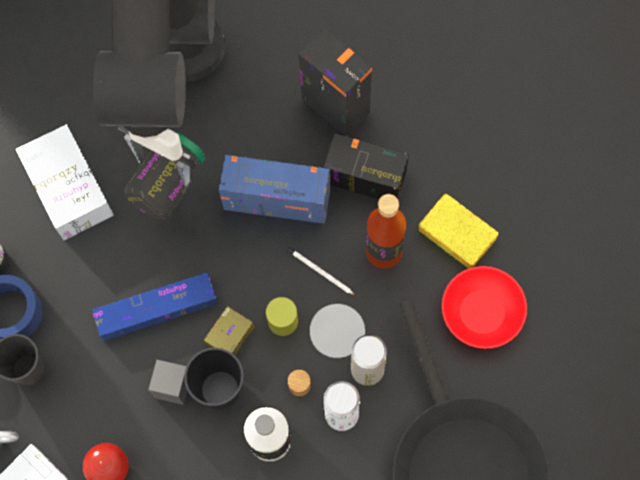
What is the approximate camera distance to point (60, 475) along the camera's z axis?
77.46 inches

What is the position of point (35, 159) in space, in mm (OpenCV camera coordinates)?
(-469, -133, 2103)

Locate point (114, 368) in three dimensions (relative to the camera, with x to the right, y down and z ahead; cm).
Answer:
(-33.1, 20.7, 205.8)

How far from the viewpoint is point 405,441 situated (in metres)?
1.976

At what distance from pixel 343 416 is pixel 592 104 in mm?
716

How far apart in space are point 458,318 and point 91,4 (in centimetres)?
85.5

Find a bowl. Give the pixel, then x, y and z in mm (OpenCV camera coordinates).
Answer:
(484, 307), at (267, 110, 2074)

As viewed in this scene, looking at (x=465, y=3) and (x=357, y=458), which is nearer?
(x=357, y=458)

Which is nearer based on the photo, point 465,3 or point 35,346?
point 35,346

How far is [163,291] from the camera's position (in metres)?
2.061

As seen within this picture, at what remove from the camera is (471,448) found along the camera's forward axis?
2003 mm

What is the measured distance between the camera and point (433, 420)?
6.566 feet

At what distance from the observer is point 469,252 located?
207.2cm

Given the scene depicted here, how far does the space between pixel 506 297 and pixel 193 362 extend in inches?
20.39

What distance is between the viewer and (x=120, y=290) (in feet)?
6.885

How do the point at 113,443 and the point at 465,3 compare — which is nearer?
the point at 113,443

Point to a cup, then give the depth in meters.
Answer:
(214, 378), 2.046 meters

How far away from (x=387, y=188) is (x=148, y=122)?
49.3 centimetres

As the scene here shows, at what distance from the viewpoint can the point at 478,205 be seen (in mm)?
2132
